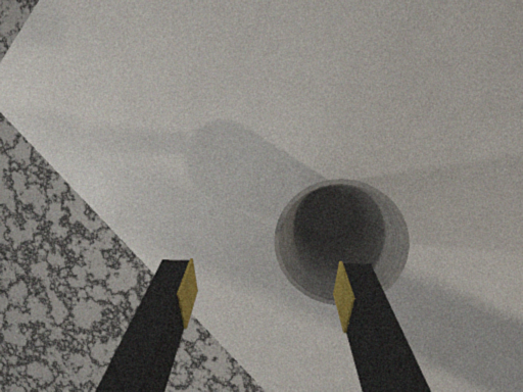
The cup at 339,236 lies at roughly 0.256 metres from the camera.
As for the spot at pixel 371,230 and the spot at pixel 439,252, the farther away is the spot at pixel 439,252.
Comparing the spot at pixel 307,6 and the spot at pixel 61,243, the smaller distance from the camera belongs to the spot at pixel 307,6.
